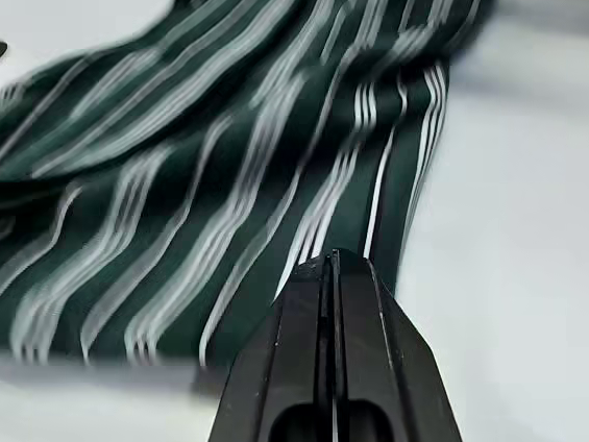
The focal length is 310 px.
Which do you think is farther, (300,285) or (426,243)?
(426,243)

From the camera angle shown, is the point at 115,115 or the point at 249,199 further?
the point at 115,115

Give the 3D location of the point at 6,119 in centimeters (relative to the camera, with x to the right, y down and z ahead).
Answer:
(-20.9, -7.3, 24.5)

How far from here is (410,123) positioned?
17.5cm

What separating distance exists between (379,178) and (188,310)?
10.1cm

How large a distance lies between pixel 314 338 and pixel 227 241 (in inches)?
3.69

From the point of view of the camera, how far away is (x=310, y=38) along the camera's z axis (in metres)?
0.242

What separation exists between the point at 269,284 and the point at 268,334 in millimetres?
65

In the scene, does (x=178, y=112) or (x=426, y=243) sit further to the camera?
(x=178, y=112)

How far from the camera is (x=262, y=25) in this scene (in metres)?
0.260

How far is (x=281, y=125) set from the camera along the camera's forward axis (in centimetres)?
16.7

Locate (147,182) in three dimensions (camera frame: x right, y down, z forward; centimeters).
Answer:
(-7.7, -2.0, 17.3)

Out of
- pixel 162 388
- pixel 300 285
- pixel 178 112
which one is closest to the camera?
pixel 300 285

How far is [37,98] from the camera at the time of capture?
263 millimetres

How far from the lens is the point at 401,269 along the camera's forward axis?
0.435 feet

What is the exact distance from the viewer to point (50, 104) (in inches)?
10.36

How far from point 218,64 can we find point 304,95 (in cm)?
9.2

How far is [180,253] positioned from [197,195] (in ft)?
0.113

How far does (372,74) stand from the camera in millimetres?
200

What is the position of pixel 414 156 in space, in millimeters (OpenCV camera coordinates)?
(60, -32, 159)

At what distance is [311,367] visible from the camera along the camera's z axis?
0.054 meters

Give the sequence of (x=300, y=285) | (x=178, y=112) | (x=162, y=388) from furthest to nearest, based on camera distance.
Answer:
(x=178, y=112) → (x=162, y=388) → (x=300, y=285)

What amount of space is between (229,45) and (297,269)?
225 mm
